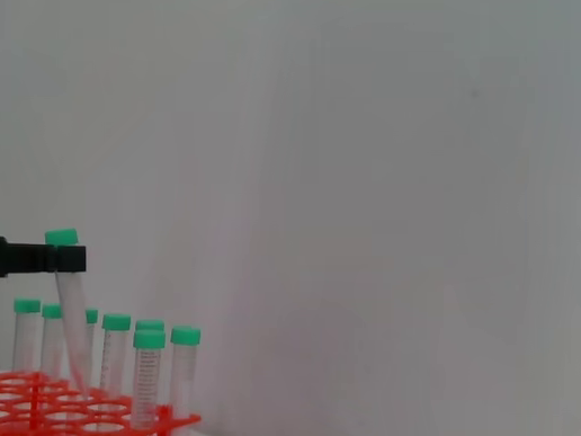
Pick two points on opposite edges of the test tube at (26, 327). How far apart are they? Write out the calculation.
Actual span ≈ 5.7 cm
Edges: (25, 371), (27, 299)
Apparent span = √((27 − 25)² + (371 − 299)²) = 72 px
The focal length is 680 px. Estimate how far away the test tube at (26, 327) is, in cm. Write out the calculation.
Depth = focal length × actual span ÷ apparent span = 680 × 5.7 ÷ 72 = 53.8 cm
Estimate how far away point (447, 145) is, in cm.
50.8
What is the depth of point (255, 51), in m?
0.61
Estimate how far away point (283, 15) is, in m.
0.60
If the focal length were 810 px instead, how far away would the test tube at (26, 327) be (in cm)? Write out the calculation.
Depth = focal length × actual span ÷ apparent span = 810 × 5.7 ÷ 72 = 64.1 cm
